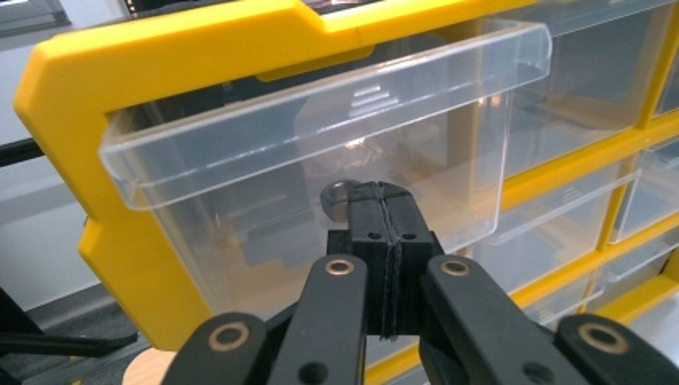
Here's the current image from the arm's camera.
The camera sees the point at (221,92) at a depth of 0.10 m.
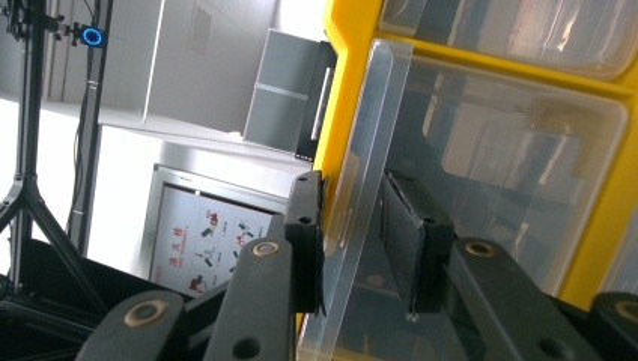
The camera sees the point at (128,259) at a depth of 1.43 m.
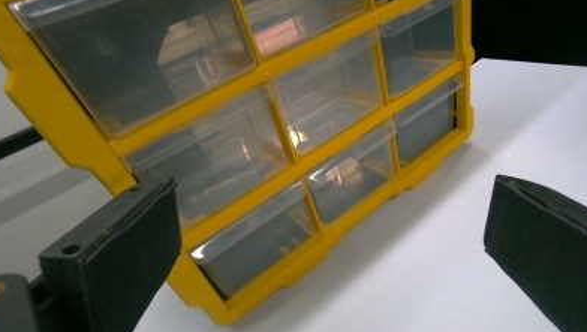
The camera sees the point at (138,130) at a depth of 0.22 m.
